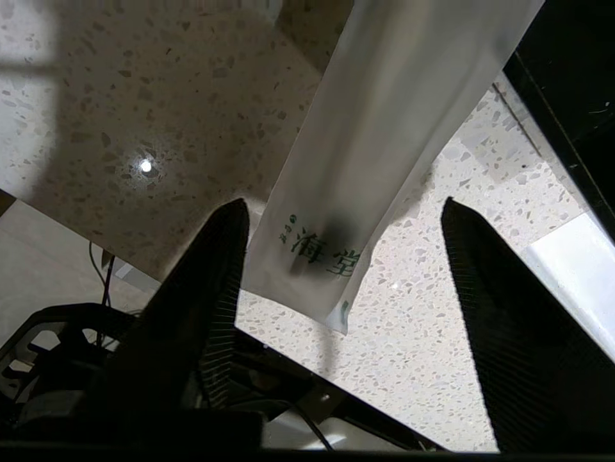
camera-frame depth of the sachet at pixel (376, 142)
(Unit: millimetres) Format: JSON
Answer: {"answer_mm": 99}
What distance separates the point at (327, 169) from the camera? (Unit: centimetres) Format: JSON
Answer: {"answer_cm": 10.5}
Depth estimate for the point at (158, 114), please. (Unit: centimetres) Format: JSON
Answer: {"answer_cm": 15.2}
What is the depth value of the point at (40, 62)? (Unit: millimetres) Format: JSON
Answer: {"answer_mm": 139}
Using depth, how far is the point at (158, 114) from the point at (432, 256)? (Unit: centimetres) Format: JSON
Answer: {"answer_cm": 13.6}
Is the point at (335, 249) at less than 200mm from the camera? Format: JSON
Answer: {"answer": true}
